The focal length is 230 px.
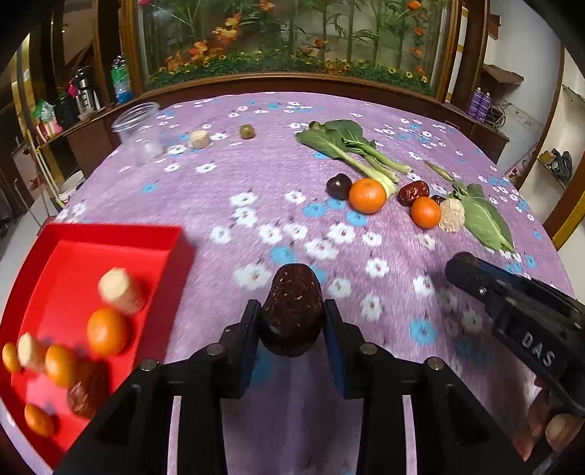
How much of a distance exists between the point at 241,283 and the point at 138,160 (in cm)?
28.4

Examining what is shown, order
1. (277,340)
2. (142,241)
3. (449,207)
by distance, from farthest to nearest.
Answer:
(449,207) > (142,241) > (277,340)

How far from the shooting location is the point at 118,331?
0.356 feet

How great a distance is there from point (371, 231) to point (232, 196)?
0.144 metres

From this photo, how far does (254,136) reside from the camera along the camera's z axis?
0.331 metres

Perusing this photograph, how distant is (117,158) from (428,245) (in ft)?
1.599

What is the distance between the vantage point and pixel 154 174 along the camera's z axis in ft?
0.866

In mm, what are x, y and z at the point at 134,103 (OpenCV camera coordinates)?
(-909, -794, 896)

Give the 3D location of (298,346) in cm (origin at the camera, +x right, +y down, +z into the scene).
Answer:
(0.3, 5.2, 9.9)

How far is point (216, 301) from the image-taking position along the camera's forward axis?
15.3cm

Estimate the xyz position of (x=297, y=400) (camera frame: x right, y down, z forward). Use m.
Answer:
(0.003, 0.098, 0.110)

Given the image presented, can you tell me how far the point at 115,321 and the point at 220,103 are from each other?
0.520 meters

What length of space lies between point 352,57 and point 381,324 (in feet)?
4.392

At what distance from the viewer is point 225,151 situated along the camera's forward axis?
0.291 meters

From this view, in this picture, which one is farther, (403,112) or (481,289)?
(403,112)

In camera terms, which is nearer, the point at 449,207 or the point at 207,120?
the point at 449,207

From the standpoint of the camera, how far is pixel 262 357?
128 mm

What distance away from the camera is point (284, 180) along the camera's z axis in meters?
0.250

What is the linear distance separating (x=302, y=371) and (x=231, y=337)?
64 millimetres

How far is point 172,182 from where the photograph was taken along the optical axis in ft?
0.815

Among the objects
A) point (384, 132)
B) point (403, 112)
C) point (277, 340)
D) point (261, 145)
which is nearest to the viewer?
point (277, 340)

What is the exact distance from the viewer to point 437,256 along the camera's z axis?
0.609 ft

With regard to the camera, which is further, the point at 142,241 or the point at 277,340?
the point at 142,241
